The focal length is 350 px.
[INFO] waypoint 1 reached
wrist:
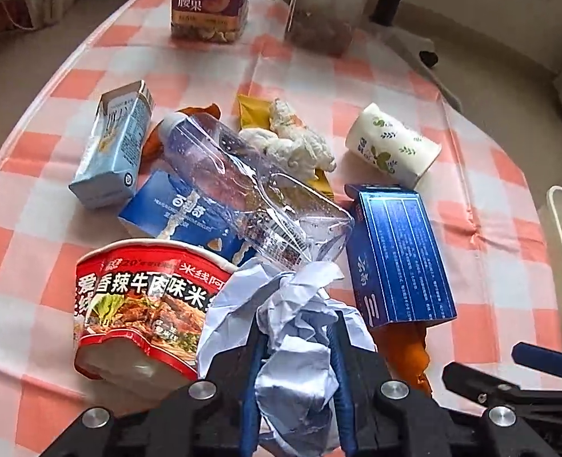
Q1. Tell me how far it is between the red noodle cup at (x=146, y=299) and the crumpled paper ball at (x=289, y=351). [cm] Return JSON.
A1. {"value_cm": 13.3}

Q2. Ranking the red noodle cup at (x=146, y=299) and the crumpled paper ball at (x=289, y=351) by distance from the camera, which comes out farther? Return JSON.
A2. {"value": "red noodle cup"}

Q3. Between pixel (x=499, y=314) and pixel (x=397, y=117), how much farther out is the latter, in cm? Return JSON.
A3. {"value_cm": 11.1}

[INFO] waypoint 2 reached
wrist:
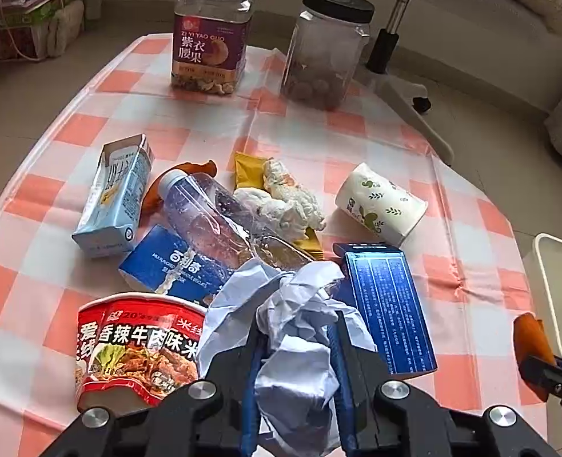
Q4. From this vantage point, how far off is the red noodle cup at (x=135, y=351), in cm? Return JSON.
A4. {"value_cm": 20.5}

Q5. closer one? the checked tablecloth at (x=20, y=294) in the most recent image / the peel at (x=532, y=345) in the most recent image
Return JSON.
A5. {"value": "peel"}

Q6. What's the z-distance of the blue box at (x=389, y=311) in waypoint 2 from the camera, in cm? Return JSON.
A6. {"value_cm": 26.6}

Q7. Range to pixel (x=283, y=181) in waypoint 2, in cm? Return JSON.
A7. {"value_cm": 34.0}

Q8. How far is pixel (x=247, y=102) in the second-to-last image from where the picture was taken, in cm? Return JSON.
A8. {"value_cm": 34.2}

